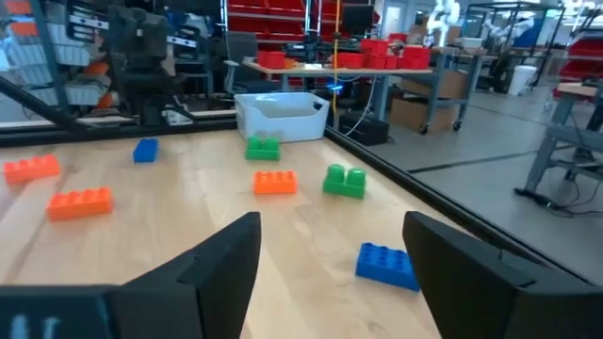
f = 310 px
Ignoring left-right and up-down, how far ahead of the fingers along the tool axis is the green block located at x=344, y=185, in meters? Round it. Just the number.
0.32
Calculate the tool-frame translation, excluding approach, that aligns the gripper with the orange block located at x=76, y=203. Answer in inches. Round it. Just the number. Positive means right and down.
(-11, 4)
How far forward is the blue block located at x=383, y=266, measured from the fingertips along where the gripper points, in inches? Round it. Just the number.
6
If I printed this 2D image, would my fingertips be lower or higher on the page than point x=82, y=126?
lower
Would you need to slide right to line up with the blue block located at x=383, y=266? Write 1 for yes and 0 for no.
1
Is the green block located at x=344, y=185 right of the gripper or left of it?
right
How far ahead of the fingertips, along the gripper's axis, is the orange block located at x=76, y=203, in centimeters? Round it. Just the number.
24
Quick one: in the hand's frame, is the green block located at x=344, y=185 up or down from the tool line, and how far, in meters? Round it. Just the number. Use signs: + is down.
0.12
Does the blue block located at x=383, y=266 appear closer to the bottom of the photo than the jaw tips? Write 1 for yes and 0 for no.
1
